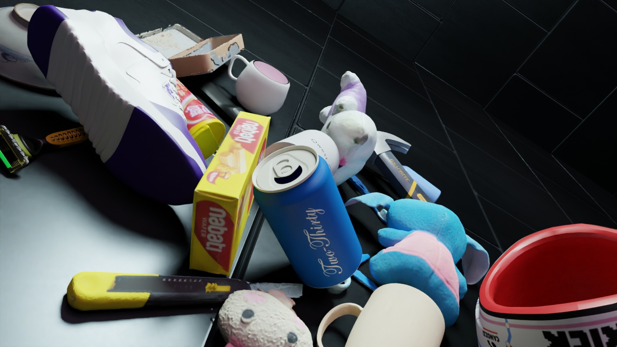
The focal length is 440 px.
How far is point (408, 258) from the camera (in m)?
0.566
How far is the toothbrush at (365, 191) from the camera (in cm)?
74.9
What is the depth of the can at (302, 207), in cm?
46.3
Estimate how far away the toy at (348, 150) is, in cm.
74.0
